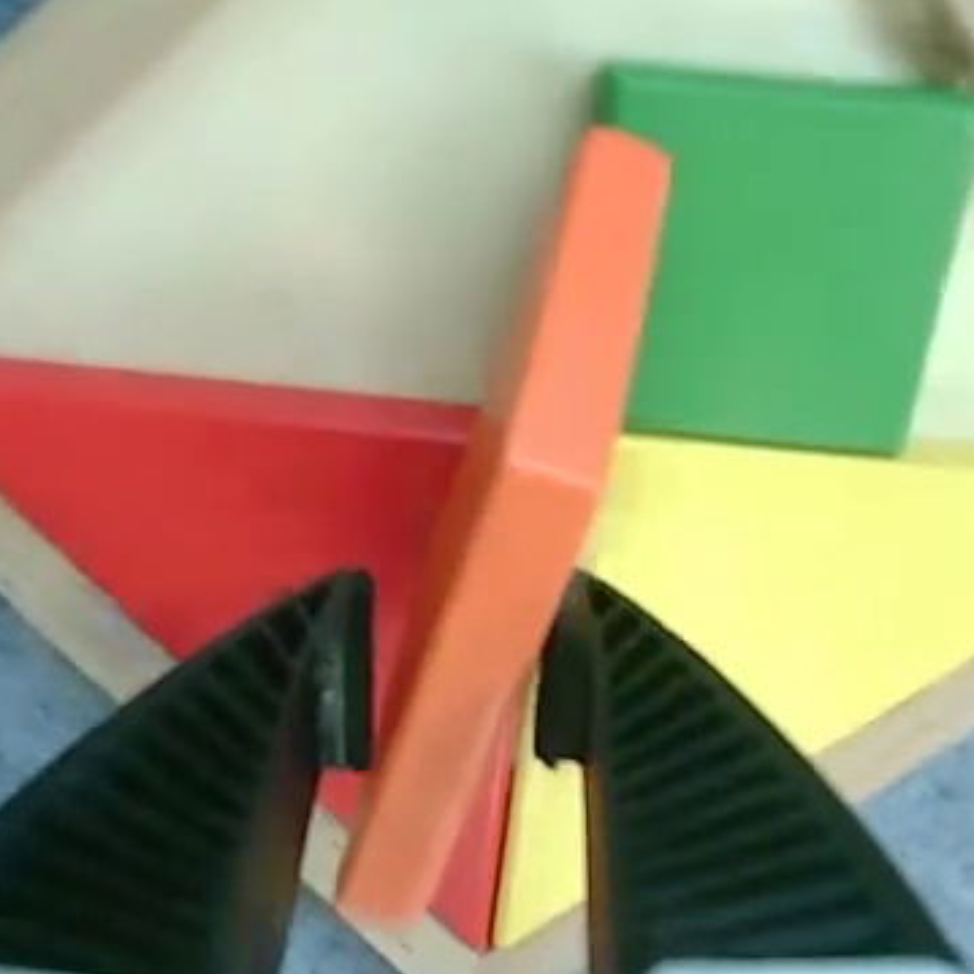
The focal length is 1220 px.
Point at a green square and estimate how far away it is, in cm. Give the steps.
Position in the image: (817, 191)
Endpoints: (765, 444), (791, 82)
Size in pixels = sqrt((791 - 765)**2 + (444 - 82)**2) = 363 px
Actual size ~ 3.5 cm
Depth = focal length * actual size / size in pixels = 1220 * 3.5 / 363 = 11.8 cm
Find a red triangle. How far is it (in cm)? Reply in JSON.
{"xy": [196, 495], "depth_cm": 12.6}
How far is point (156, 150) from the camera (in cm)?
12.0
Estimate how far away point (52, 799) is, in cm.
9.0
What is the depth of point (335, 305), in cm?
12.6
